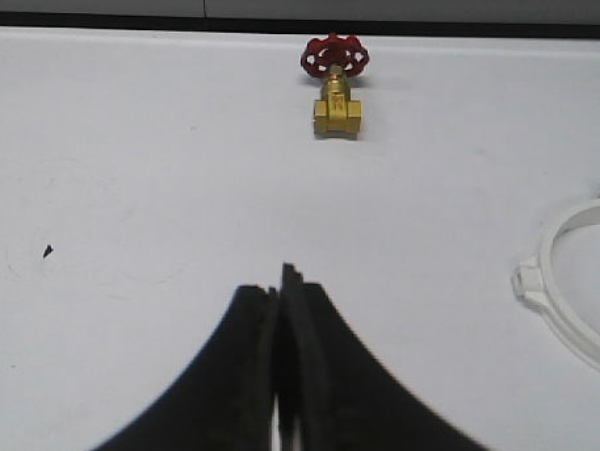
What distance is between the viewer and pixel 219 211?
1.410 ft

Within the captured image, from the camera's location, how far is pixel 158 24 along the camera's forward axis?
54.6cm

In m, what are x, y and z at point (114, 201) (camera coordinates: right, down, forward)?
(-0.125, -0.016, 0.429)

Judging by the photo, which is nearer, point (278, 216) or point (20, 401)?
point (20, 401)

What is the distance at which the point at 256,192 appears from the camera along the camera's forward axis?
1.444ft

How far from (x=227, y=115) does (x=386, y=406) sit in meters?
0.42

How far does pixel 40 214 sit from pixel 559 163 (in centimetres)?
36.2

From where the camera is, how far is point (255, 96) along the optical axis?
49.5 centimetres

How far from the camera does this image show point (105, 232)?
0.41m

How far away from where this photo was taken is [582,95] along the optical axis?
51.2cm

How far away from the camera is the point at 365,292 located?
398 mm

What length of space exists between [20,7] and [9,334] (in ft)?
0.99

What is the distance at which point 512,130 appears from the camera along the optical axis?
0.48 m

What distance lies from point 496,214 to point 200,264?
200 millimetres

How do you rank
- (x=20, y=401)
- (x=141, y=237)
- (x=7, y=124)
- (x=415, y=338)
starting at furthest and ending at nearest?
(x=7, y=124) → (x=141, y=237) → (x=415, y=338) → (x=20, y=401)

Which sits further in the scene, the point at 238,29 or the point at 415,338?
the point at 238,29

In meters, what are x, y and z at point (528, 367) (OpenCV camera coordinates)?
(0.127, 0.079, 0.374)

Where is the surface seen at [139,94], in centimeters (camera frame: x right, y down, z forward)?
(-12.5, -10.2, 49.1)

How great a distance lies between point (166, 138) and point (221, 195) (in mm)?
68

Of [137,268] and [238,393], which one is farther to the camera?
[137,268]

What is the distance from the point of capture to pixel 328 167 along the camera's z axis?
45.7 cm

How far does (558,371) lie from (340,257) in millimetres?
138

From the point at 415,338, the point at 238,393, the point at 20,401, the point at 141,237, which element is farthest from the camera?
the point at 141,237
